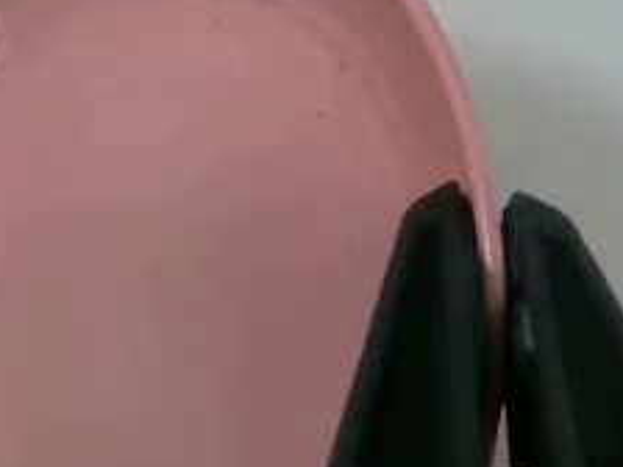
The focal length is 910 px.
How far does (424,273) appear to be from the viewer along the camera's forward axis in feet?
0.344

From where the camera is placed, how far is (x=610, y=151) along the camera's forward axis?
18.5 cm

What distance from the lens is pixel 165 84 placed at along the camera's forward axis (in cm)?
16.8

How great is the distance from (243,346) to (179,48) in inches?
2.14

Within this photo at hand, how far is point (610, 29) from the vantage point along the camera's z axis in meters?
0.199

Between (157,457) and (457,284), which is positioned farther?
(157,457)

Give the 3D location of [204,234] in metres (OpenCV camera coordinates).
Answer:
(-0.018, 0.000, 0.161)

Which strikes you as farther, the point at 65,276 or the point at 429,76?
the point at 65,276

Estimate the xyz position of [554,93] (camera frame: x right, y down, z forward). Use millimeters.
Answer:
(53, -31, 195)

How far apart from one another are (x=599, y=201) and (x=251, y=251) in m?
0.074

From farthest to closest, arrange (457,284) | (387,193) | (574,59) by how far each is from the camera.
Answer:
(574,59) > (387,193) > (457,284)

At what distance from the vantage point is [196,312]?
6.28 inches

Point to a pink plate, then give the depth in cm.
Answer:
[95,357], 17.0 cm

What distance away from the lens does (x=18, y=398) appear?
178 mm

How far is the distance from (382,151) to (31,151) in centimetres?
7.5

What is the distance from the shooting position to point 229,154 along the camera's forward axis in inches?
6.27

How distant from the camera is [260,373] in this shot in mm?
151

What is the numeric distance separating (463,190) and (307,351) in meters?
0.042
